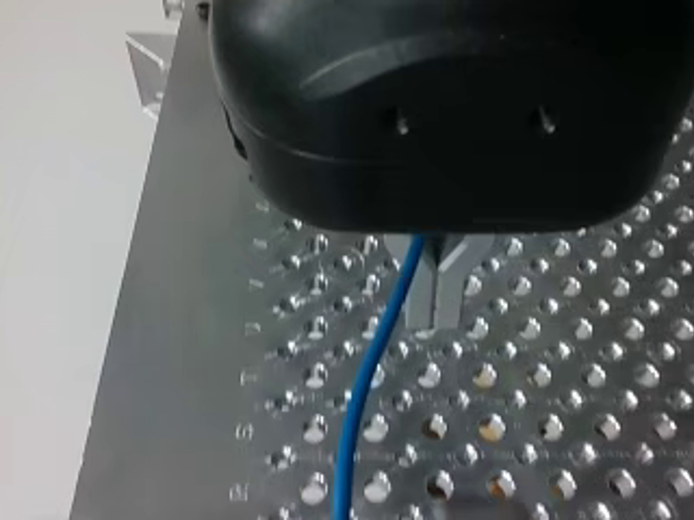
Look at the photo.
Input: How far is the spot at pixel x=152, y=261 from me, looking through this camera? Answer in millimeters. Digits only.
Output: 259
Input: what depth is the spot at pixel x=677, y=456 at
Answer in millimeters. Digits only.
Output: 216
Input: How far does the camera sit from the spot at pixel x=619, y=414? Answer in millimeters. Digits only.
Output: 225
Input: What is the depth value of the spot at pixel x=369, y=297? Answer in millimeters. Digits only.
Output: 252
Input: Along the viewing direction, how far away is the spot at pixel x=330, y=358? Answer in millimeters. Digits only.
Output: 235
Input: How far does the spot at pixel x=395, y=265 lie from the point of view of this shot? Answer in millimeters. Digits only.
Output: 262
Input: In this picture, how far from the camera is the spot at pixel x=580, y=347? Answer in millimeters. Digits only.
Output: 241
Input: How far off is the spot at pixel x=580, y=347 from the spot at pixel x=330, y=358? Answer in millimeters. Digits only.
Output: 93
